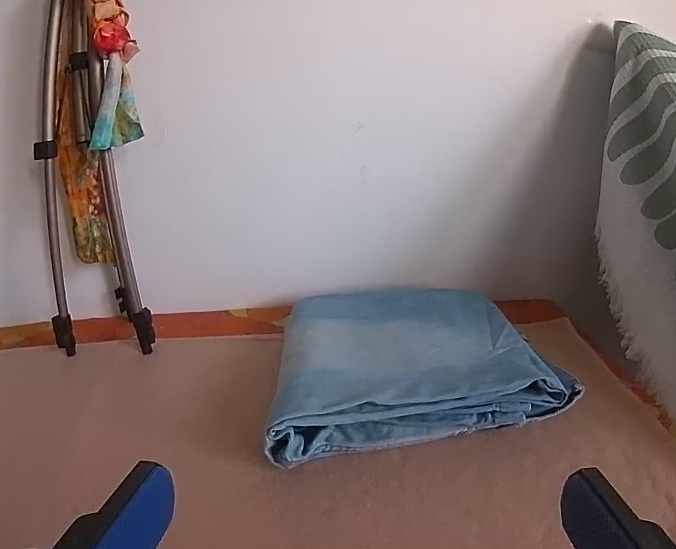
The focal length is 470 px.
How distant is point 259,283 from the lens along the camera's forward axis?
2.020ft

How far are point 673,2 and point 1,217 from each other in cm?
101.9

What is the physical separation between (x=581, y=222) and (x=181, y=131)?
1.841ft

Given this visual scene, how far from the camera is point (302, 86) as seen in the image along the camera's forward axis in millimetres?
527

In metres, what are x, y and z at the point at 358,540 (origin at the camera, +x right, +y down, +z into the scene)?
(0.012, 0.179, 0.281)

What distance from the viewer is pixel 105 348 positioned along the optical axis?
52.4cm

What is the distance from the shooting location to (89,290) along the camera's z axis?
1.915ft

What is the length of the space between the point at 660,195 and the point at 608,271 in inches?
4.73

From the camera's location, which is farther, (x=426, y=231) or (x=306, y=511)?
(x=426, y=231)

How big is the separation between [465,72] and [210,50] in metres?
0.307

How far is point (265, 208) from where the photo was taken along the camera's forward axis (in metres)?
0.581

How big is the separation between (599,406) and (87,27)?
2.151ft

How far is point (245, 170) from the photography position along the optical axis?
0.560m

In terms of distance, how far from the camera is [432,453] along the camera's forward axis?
0.361 m

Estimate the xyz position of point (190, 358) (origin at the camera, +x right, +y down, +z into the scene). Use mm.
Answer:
(-167, 92, 504)

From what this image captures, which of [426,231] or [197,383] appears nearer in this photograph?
[197,383]

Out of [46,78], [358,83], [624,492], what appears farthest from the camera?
[358,83]

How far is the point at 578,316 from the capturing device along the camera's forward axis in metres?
0.688

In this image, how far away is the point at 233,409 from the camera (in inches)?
16.53

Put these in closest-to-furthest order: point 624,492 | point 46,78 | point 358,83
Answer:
point 624,492, point 46,78, point 358,83

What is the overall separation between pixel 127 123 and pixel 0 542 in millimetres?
412

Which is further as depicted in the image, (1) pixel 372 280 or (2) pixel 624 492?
(1) pixel 372 280

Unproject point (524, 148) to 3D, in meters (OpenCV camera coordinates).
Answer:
(0.245, -0.173, 0.578)
